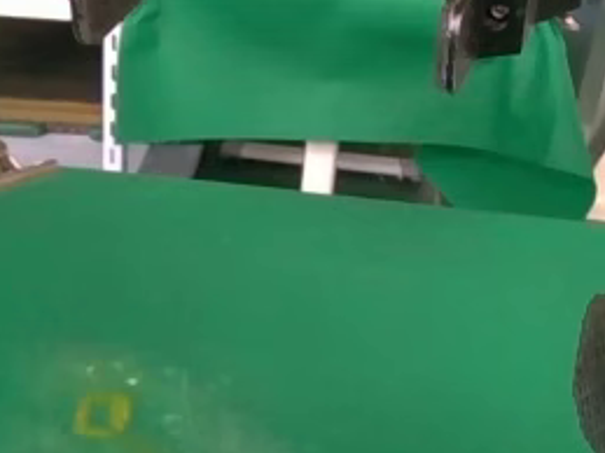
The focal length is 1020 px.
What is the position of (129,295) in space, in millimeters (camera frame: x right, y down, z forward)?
(-115, 46, 662)

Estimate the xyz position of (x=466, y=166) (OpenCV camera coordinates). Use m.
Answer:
(0.213, -0.079, 1.403)

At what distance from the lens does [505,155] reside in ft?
4.402

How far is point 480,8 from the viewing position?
268 millimetres

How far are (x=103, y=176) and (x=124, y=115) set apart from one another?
1.954 ft

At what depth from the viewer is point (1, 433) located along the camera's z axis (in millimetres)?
544

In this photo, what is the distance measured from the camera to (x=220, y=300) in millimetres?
668

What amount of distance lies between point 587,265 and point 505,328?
110 mm

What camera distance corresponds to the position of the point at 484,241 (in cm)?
76.8

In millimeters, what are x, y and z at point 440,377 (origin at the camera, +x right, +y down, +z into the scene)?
(82, 93, 636)

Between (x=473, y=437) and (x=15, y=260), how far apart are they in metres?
0.318

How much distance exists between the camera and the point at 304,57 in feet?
4.424

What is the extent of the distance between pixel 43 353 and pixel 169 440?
0.336 feet

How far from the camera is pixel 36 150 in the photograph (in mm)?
1710

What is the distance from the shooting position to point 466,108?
136.5 centimetres

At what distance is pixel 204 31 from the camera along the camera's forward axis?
1.330 metres
